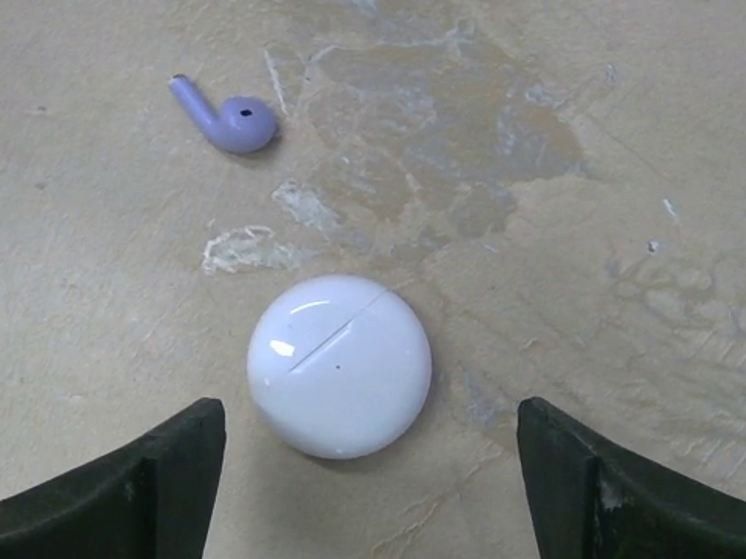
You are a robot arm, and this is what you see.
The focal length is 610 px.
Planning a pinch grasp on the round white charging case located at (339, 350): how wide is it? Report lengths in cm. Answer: Close to 4.9 centimetres.
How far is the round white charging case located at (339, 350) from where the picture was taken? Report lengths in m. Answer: I'd say 0.159 metres.
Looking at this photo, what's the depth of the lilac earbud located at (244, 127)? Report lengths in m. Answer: Around 0.167 metres.
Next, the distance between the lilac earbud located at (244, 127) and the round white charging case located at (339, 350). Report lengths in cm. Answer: The distance is about 6.8 centimetres.
